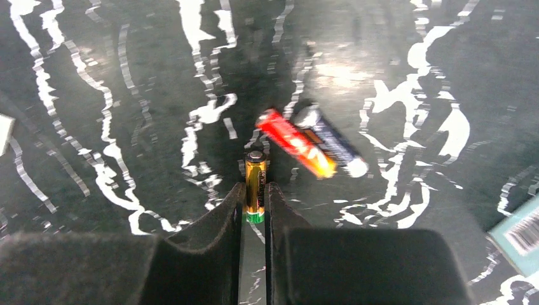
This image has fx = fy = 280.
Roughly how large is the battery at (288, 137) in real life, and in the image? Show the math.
Actual span ~ 4.5 cm
Edge pixels: (261, 114), (333, 175)
Span in the image = sqrt((333 - 261)**2 + (175 - 114)**2) = 94 px
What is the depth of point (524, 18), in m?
0.103
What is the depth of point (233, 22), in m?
0.106
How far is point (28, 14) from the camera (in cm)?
10.6
